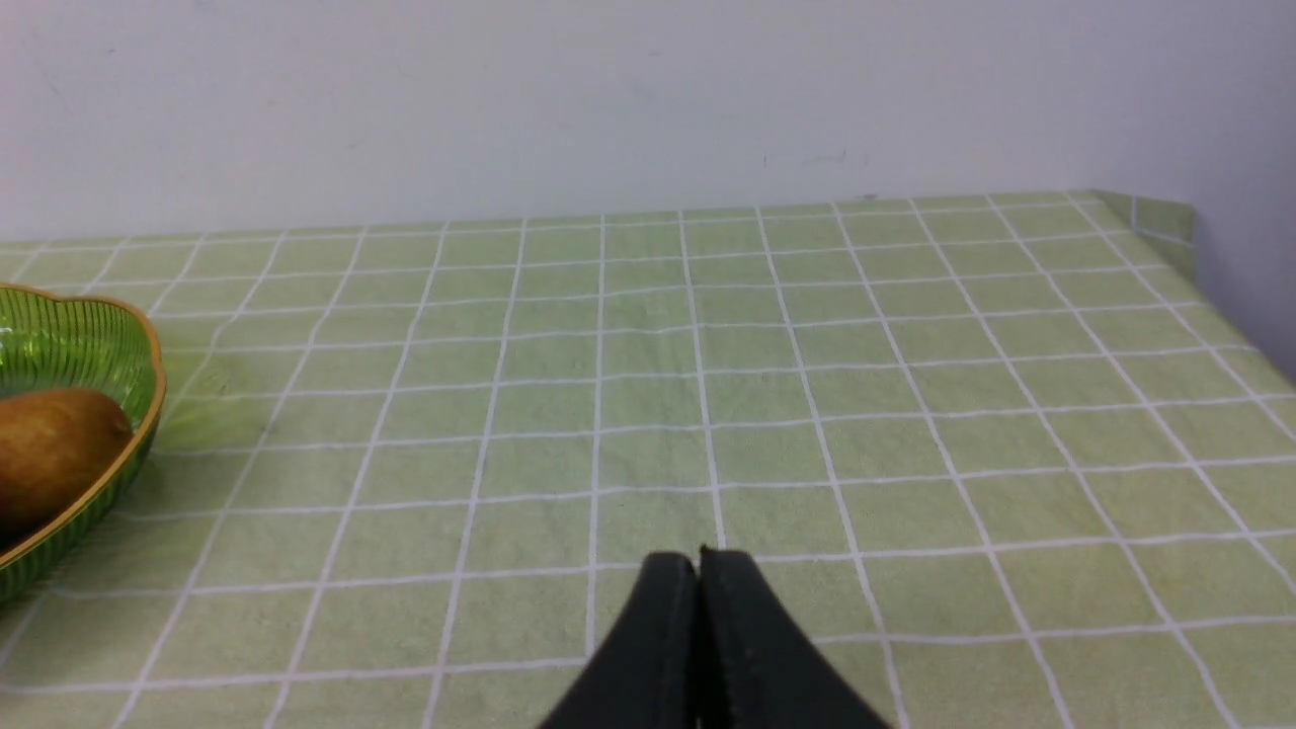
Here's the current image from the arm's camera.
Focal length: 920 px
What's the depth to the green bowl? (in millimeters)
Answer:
~407 mm
